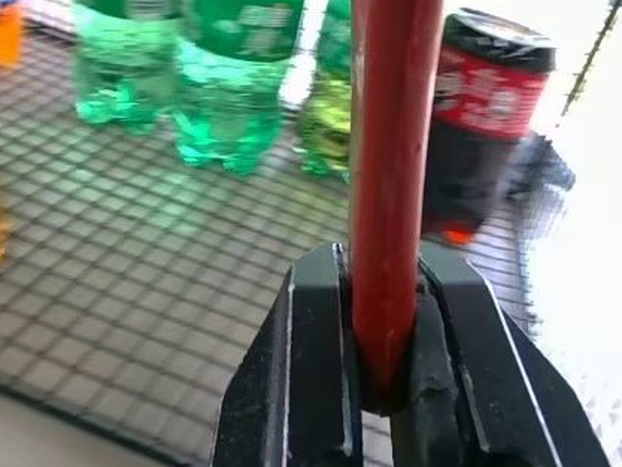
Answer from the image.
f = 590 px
Comparing how far the spot at [103, 278] and the spot at [132, 21] are from the camera, the farther is the spot at [132, 21].
The spot at [358, 243] appears at a camera distance of 65 millimetres.
Along the camera's viewing axis, the spot at [318, 160] is 352 millimetres out.
